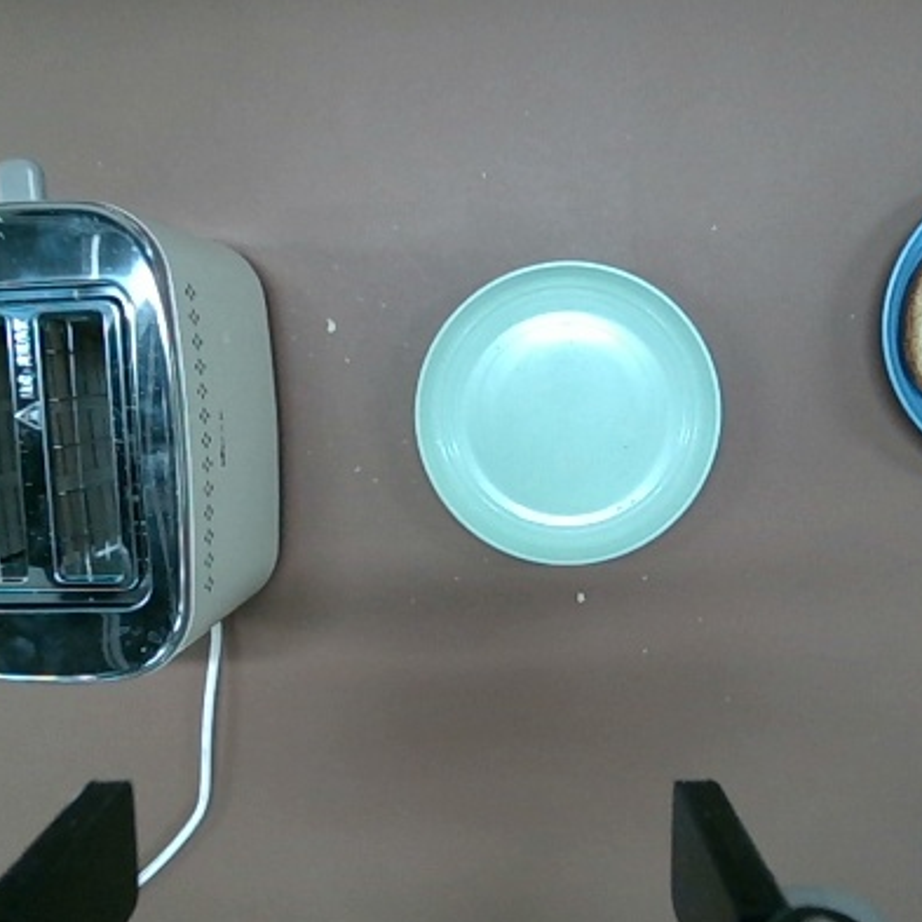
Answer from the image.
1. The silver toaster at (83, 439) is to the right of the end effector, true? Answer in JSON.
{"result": false}
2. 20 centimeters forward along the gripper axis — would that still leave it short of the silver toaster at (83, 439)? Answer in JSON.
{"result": true}
